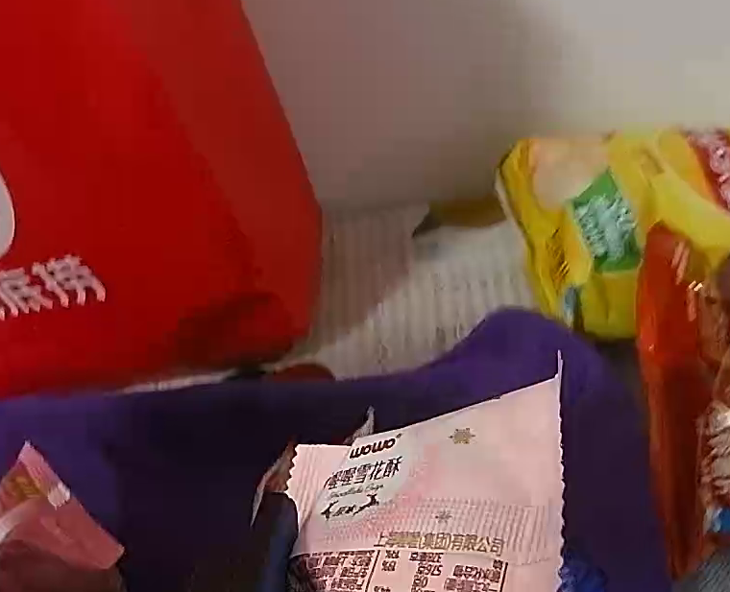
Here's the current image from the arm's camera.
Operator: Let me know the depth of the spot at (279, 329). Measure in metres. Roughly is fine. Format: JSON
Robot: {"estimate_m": 0.26}
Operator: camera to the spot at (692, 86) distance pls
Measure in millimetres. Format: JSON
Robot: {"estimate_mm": 290}
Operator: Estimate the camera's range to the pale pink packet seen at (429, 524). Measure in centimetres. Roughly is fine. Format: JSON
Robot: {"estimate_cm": 9}
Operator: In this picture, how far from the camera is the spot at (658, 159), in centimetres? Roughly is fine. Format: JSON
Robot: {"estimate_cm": 24}
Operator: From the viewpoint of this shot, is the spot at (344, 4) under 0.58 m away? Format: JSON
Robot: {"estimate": true}
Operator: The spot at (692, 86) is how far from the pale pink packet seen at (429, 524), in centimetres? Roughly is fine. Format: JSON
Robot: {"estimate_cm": 31}
